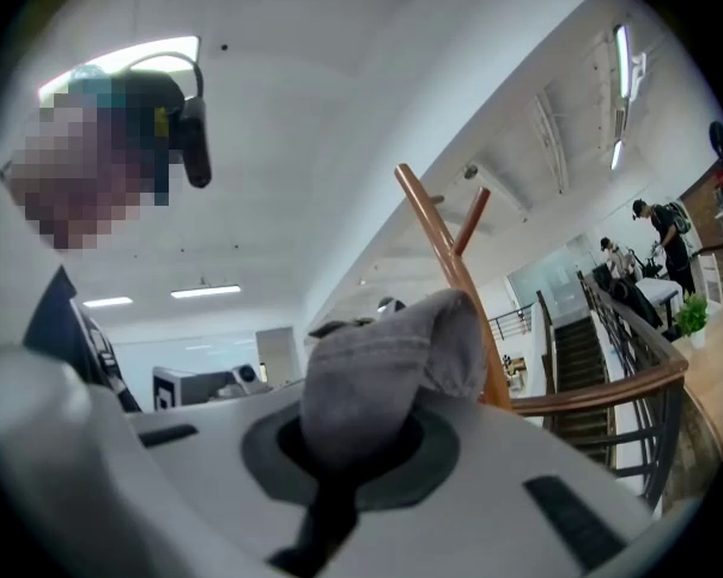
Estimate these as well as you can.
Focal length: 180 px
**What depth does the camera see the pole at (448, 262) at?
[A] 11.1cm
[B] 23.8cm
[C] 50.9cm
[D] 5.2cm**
B

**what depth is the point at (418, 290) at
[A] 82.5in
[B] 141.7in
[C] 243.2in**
C

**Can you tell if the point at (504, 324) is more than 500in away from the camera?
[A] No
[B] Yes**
A

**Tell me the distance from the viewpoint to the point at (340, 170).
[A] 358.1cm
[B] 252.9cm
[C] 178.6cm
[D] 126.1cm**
C

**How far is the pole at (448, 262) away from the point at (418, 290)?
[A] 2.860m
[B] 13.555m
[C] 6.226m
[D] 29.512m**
C

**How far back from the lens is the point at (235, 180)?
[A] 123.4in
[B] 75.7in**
B

